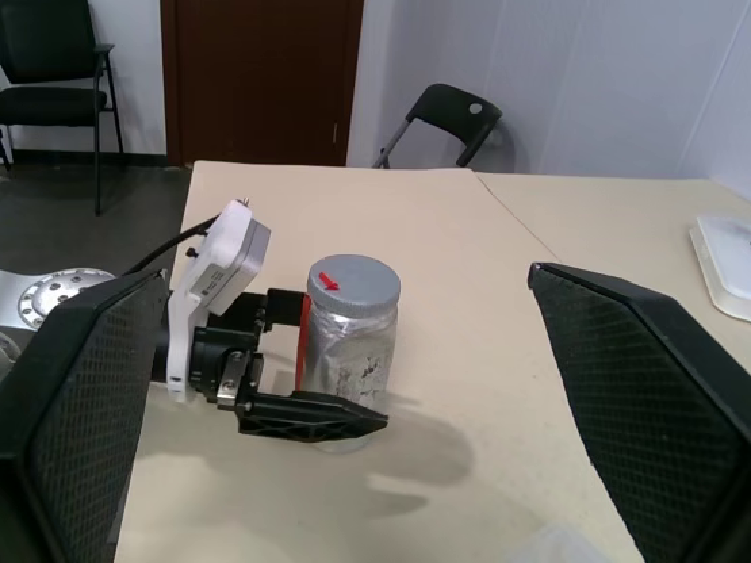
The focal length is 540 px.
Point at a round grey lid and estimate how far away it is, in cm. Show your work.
Pixel: (356, 286)
Edges: (307, 286), (399, 286)
Apparent size = 399 − 307 = 92 px
Physical size ≈ 4.9 cm
Distance = focal length × physical size / apparent size = 540 × 4.9 / 92 = 28.8 cm
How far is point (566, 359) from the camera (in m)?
0.089
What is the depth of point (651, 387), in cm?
6.9
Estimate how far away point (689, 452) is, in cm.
6.2
